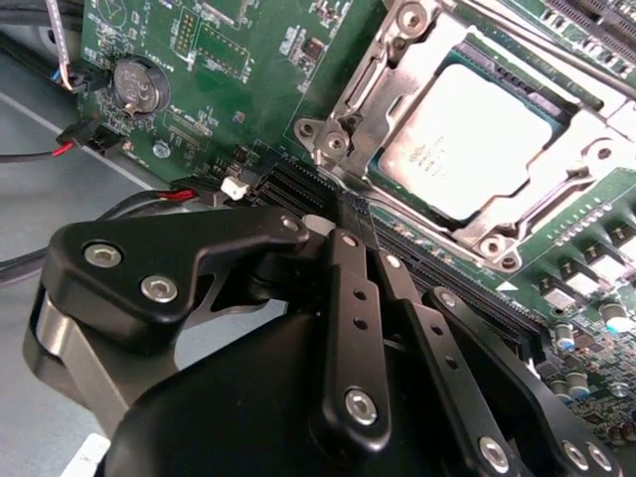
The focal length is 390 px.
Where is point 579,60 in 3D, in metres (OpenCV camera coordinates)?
(0.074, -0.050, 0.110)

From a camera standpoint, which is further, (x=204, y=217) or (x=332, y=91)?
(x=332, y=91)

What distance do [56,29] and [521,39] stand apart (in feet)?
0.493

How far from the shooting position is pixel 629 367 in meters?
0.166

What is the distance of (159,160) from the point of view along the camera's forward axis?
17.9cm

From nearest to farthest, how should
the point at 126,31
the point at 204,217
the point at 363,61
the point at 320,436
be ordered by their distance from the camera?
the point at 320,436 → the point at 204,217 → the point at 363,61 → the point at 126,31

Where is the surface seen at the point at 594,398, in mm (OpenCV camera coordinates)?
(130, 76, 182)

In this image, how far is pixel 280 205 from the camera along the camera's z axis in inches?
6.76

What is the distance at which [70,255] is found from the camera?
69 millimetres

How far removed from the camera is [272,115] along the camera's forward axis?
15.0cm

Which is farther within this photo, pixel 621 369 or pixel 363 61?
pixel 621 369

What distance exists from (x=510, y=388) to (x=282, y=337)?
0.182 feet

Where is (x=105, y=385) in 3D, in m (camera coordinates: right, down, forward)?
(-0.035, 0.025, 0.064)

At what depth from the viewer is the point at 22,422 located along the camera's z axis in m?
0.107

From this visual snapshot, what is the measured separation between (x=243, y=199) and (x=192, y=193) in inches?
0.81

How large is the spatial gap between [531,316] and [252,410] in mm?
145

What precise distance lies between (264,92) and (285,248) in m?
0.068

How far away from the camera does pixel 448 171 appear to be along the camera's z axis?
0.434 ft

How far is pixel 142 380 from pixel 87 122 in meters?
0.142

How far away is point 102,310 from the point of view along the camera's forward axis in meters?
0.067

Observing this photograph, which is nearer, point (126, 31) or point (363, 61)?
point (363, 61)

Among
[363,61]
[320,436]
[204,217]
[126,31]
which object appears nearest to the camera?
[320,436]

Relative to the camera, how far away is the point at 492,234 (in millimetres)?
143
